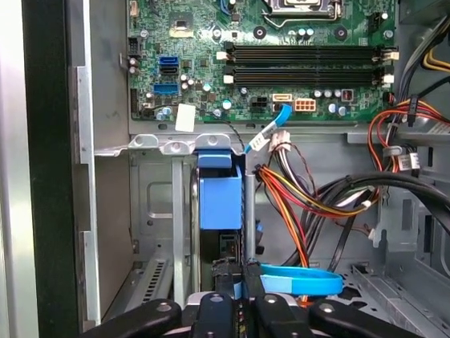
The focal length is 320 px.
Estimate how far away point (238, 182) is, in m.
0.163
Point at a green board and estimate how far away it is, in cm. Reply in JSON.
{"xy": [241, 29], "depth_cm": 29.7}
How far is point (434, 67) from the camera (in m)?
0.264
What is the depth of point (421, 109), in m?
0.265
